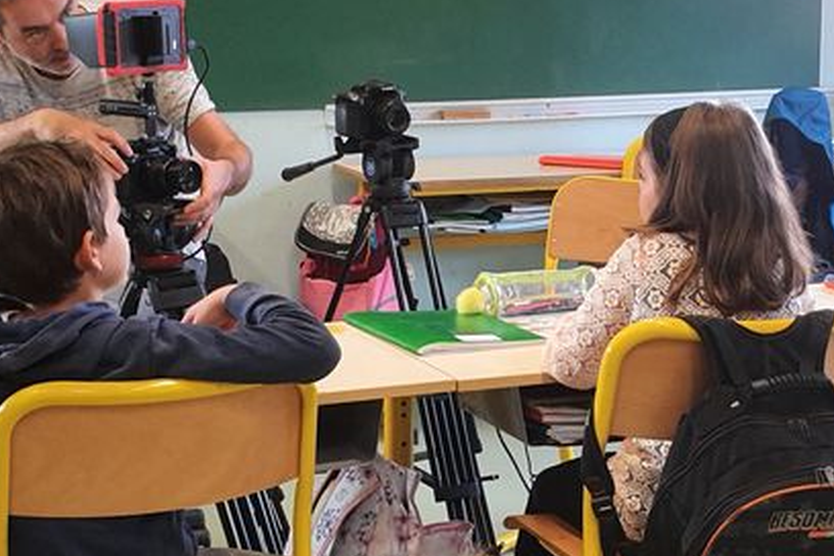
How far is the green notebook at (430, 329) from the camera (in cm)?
275.4
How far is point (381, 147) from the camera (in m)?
3.26
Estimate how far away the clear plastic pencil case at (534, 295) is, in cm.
298.0
